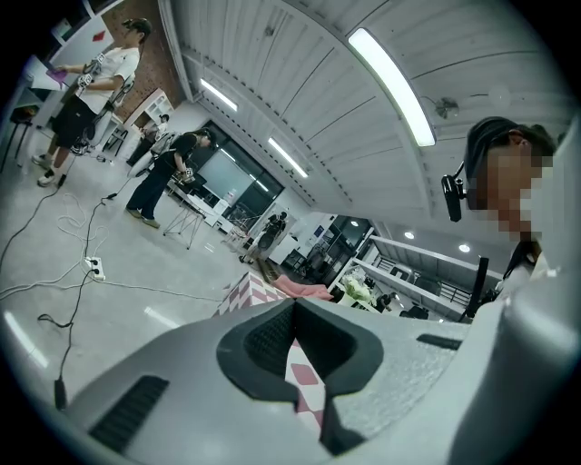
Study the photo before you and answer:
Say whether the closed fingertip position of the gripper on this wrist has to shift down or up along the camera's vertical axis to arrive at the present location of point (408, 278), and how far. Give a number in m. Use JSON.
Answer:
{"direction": "down", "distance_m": 0.523}

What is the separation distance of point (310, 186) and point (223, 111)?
12.711 ft

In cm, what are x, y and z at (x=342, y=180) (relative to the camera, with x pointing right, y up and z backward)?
(119.0, 120.9, -301.8)

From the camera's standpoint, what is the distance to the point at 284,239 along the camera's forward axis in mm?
4709

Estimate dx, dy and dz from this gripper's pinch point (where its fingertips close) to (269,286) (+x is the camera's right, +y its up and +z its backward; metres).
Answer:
(-0.141, -0.265, -0.644)

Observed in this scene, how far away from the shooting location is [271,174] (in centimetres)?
475.1

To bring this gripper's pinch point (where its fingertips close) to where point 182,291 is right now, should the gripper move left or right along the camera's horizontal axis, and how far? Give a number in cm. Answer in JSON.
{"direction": "left", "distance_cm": 126.0}

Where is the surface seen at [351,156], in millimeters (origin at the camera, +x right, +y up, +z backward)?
(1094, 1378, -2225)

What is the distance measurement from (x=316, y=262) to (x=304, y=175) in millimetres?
3645

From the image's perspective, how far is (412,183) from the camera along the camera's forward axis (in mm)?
1715

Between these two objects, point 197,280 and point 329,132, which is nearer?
point 197,280

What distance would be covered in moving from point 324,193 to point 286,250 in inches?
90.48

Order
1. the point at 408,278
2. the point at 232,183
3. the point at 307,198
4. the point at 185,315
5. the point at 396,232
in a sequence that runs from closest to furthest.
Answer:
the point at 185,315, the point at 408,278, the point at 232,183, the point at 307,198, the point at 396,232

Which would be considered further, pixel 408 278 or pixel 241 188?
pixel 241 188

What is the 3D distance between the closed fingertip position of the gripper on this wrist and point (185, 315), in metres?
1.60

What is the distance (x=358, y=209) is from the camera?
3402mm

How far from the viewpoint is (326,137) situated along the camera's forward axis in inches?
87.32

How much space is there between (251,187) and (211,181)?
4.691 ft

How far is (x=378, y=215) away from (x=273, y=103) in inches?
129.39

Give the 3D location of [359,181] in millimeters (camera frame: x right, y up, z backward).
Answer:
(1423, 1074, -2661)

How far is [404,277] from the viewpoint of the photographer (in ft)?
4.51

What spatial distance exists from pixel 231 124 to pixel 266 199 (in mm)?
2919

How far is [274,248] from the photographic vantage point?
463.4 centimetres

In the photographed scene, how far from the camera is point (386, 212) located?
265.8cm

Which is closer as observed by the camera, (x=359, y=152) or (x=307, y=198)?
(x=359, y=152)

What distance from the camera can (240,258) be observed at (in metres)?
3.34

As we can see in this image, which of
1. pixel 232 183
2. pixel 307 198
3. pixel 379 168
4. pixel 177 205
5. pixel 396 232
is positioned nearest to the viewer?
pixel 379 168
